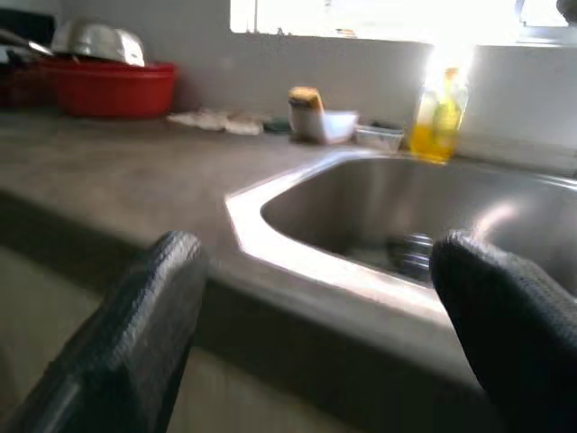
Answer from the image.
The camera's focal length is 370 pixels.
Question: Work out how long the steel bowl near (x=83, y=38) is.
Answer: My estimate is 0.180 meters.

Question: Depth estimate for the steel bowl near (x=83, y=38), please.
Answer: Somewhere near 0.767 meters.

